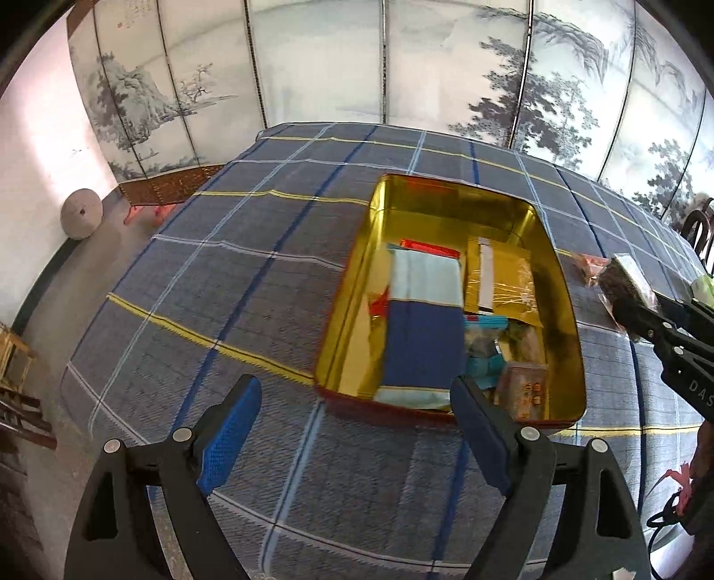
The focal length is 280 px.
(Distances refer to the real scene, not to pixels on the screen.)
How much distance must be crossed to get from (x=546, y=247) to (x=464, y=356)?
147 millimetres

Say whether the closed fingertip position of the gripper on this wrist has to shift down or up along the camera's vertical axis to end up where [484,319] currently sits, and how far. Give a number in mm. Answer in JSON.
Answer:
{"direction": "up", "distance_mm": 23}

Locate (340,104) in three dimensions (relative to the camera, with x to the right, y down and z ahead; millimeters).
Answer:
(-60, -755, 844)

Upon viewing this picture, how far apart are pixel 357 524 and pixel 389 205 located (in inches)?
11.68

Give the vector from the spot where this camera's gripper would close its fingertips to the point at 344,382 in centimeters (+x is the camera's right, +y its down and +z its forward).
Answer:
(-0.8, 2.0, 5.5)

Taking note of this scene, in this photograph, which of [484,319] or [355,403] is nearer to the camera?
[355,403]

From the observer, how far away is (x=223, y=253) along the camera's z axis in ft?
0.894

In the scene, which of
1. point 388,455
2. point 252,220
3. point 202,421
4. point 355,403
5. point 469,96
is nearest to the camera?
point 202,421

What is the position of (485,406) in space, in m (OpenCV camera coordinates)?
(0.045, 0.035, 0.083)

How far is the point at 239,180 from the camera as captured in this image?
1.229 ft

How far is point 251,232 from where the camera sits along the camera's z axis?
291 mm

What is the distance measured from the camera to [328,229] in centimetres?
28.6

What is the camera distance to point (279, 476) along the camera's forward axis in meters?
0.147

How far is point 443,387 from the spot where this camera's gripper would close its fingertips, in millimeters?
55

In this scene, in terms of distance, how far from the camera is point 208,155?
3.630 ft

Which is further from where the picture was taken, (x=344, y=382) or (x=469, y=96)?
(x=469, y=96)

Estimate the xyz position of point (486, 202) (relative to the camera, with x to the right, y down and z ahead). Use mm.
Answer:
(142, -109, 260)

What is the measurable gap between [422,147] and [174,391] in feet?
1.658

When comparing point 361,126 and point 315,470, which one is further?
point 361,126

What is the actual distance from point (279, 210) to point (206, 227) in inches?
3.91

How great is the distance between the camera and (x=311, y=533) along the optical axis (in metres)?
0.124

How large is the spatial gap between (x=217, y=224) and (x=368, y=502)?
13.14 inches

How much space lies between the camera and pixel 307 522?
0.422 ft

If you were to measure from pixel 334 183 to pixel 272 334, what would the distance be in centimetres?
23.6

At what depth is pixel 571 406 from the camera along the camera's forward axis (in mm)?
130

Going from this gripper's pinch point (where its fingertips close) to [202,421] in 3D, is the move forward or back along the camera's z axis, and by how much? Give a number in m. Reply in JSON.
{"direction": "back", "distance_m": 0.058}

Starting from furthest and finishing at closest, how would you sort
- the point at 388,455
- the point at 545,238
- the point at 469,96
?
the point at 469,96 → the point at 545,238 → the point at 388,455
